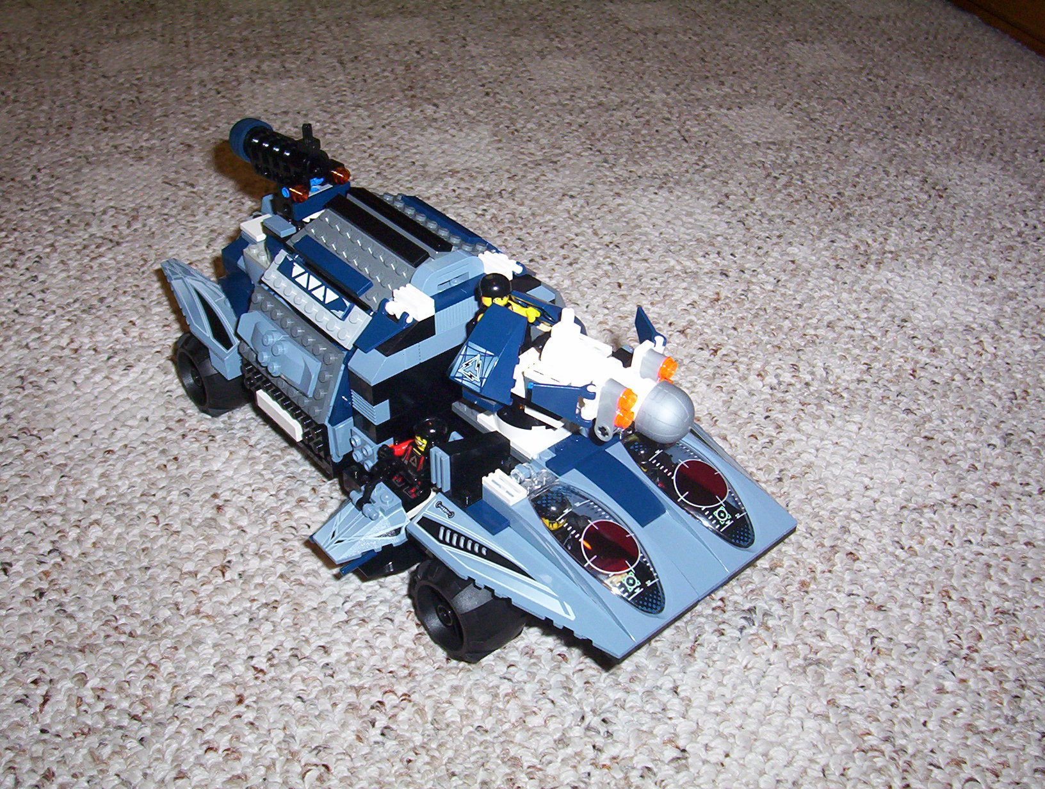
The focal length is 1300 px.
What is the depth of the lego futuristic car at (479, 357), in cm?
56.3
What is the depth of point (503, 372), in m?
0.491
